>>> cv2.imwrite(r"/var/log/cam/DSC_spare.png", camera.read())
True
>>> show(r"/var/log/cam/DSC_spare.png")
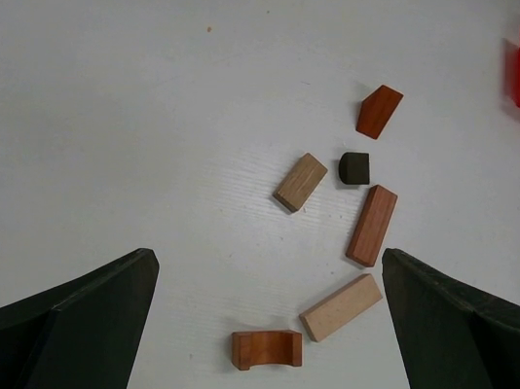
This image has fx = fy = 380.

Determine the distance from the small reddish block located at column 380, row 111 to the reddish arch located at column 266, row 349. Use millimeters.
286
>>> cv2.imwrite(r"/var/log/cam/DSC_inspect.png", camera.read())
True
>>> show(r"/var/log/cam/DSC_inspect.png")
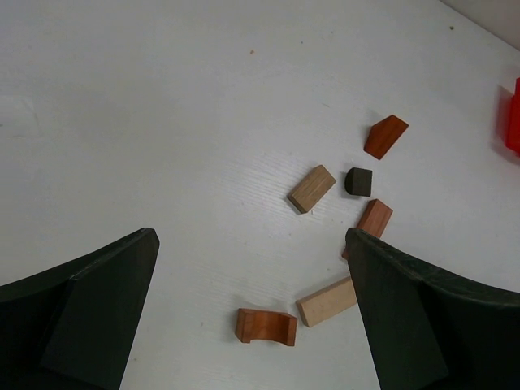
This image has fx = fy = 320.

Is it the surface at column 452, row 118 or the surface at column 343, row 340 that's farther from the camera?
surface at column 452, row 118
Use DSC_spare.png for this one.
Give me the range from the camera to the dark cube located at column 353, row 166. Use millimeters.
412
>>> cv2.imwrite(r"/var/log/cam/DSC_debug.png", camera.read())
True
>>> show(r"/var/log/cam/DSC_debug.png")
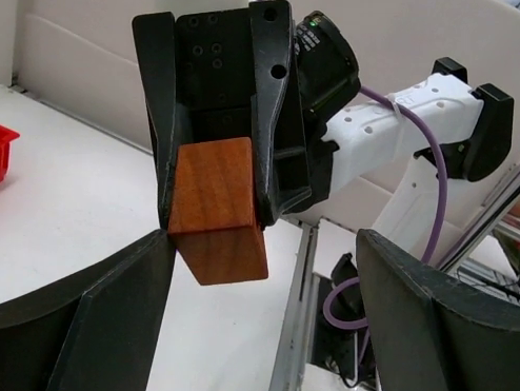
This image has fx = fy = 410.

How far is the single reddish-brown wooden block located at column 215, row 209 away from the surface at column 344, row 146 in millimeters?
231
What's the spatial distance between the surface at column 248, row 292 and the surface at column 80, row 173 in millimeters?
364
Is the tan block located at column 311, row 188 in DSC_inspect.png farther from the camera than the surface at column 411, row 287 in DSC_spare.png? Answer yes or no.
yes
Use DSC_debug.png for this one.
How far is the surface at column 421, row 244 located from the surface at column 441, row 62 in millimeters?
292
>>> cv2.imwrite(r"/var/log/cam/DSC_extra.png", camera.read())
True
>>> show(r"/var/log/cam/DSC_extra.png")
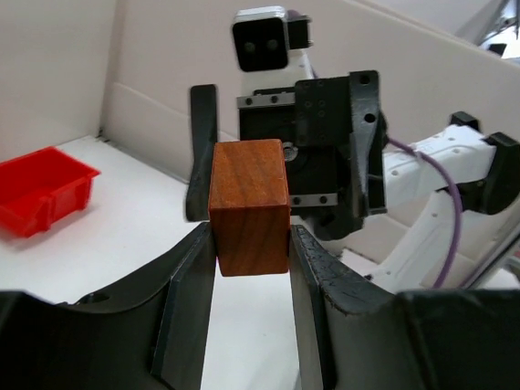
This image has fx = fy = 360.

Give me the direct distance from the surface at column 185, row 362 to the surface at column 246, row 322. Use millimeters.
555
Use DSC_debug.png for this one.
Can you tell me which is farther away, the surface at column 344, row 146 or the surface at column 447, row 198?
surface at column 447, row 198
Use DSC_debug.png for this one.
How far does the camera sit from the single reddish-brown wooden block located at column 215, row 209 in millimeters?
142
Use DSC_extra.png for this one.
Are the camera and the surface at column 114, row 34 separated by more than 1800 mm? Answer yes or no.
no
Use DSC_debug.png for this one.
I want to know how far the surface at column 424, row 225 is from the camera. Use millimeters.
525
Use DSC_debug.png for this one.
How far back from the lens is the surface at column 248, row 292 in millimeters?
674
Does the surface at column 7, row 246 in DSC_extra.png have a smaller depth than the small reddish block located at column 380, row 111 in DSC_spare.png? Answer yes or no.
no
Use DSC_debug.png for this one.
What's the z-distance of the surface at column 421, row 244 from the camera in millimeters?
617
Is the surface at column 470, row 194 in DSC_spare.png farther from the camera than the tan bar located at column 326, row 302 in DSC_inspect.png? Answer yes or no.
yes
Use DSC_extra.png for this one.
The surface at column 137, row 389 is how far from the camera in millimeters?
68
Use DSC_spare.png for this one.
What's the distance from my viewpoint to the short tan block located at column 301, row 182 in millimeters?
395
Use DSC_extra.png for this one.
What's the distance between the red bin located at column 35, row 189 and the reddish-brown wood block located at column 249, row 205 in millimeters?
713
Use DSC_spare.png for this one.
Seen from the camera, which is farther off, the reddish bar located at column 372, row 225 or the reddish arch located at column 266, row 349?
reddish bar
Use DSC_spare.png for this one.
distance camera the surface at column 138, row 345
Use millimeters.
134
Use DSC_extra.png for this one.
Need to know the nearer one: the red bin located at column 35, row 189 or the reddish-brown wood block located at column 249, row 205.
reddish-brown wood block
